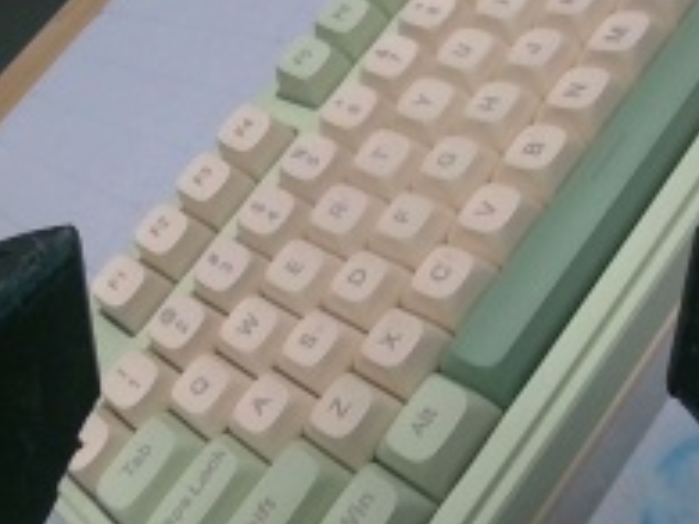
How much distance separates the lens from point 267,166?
8.98 inches

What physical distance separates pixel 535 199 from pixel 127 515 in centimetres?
12.0

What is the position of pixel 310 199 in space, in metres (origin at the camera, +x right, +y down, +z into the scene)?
(-0.011, -0.017, 0.213)

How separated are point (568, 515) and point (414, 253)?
69mm

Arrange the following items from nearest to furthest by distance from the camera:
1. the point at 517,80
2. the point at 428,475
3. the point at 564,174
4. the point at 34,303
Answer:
1. the point at 34,303
2. the point at 428,475
3. the point at 564,174
4. the point at 517,80

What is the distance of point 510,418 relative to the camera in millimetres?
157

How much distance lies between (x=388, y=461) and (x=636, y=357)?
0.058m

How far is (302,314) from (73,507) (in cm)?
7.6

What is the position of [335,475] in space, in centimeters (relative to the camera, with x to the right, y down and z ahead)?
(-0.3, 4.6, 16.2)

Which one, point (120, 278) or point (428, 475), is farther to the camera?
point (120, 278)

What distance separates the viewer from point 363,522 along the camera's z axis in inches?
5.88

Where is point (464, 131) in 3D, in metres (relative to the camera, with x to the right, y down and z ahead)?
(0.030, -0.033, 0.203)

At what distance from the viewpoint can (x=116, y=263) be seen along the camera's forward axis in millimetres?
219

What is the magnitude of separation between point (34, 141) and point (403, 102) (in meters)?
0.232

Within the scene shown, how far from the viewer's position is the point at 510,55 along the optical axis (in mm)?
207

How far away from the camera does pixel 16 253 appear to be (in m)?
0.092

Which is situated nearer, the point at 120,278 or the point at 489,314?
the point at 489,314

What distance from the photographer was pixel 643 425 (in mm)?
166

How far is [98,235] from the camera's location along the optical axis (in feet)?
0.998

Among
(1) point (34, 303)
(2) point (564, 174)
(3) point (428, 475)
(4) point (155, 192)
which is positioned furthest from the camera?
(4) point (155, 192)

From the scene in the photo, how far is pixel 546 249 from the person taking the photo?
0.557 feet

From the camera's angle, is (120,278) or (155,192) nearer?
(120,278)

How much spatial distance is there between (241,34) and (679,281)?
9.17 inches
